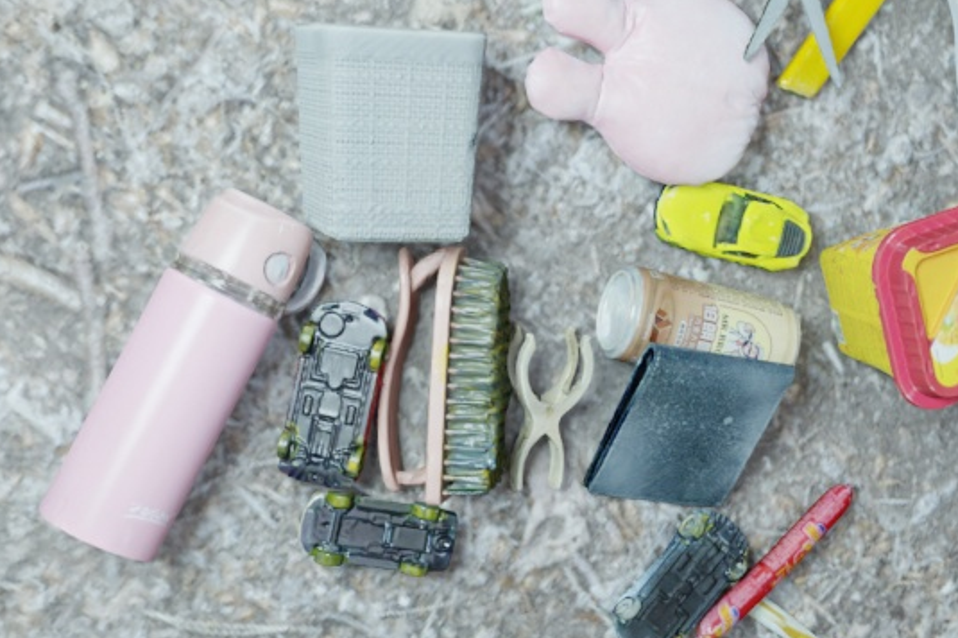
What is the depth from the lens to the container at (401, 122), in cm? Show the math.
Edge pixels: (389, 29), (389, 244)
Actual size across the view ≈ 11.8 cm
Size in the image = 244 - 29 = 215 px
Focal length ≈ 1640 px
Distance = focal length * actual size / size in the image = 1640 * 11.8 / 215 = 90.0 cm
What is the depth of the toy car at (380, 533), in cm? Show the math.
Edge pixels: (301, 526), (456, 543)
Actual size across the view ≈ 9.0 cm
Size in the image = sqrt((456 - 301)^2 + (543 - 526)^2) = 156 px
Distance = focal length * actual size / size in the image = 1640 * 9.0 / 156 = 94.6 cm
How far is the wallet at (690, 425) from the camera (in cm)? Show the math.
Edge pixels: (586, 486), (794, 368)
Actual size across the view ≈ 14.6 cm
Size in the image = sqrt((794 - 586)^2 + (486 - 368)^2) = 239 px
Distance = focal length * actual size / size in the image = 1640 * 14.6 / 239 = 100.2 cm
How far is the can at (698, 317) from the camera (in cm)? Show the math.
Edge pixels: (594, 318), (800, 322)
Actual size across the view ≈ 12.6 cm
Size in the image = sqrt((800 - 594)^2 + (322 - 318)^2) = 206 px
Distance = focal length * actual size / size in the image = 1640 * 12.6 / 206 = 100.3 cm
